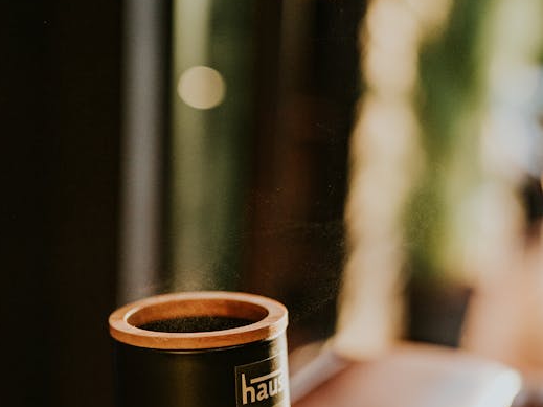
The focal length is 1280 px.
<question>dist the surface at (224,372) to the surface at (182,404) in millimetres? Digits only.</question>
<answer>21</answer>
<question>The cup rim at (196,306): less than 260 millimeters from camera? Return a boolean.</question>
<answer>false</answer>
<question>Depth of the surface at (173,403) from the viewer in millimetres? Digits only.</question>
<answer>516</answer>
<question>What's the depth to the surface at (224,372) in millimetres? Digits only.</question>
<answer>511</answer>
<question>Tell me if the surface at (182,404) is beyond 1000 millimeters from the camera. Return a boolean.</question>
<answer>false</answer>
